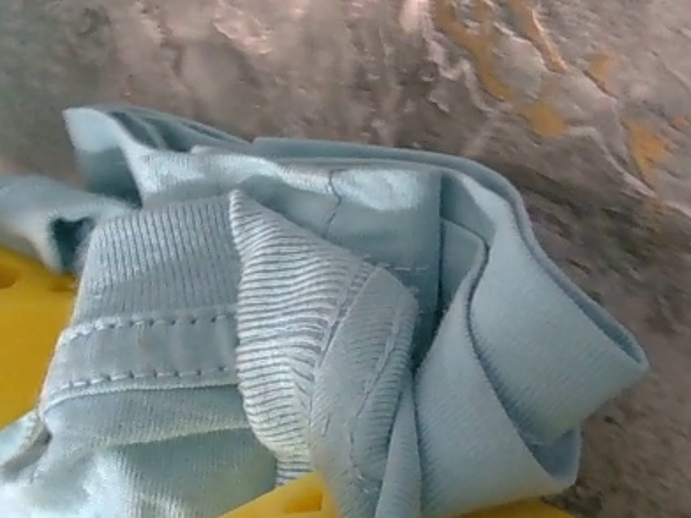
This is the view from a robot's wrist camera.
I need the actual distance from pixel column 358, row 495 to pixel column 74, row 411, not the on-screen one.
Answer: About 51 mm apart.
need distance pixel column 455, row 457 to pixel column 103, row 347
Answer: Close to 58 mm.
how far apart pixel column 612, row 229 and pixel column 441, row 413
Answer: Best guess: 37 mm.
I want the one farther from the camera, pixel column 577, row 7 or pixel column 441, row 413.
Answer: My answer is pixel column 577, row 7.
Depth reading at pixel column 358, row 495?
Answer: Maybe 71 mm.
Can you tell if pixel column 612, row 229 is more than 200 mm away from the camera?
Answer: nope
